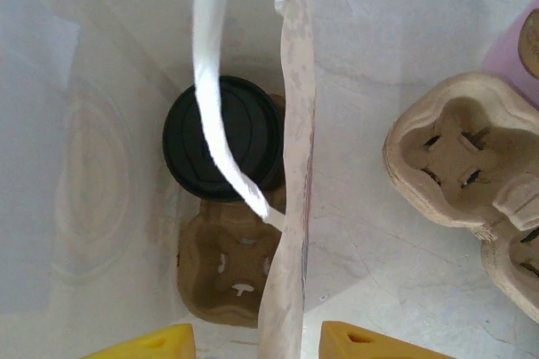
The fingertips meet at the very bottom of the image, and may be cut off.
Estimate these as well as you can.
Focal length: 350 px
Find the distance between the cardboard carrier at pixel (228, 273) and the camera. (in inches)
13.3

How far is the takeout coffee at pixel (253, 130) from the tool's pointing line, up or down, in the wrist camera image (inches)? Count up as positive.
0.7

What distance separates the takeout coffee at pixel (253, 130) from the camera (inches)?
9.1

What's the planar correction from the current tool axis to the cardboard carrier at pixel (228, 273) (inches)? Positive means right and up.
(-0.9, -5.1)

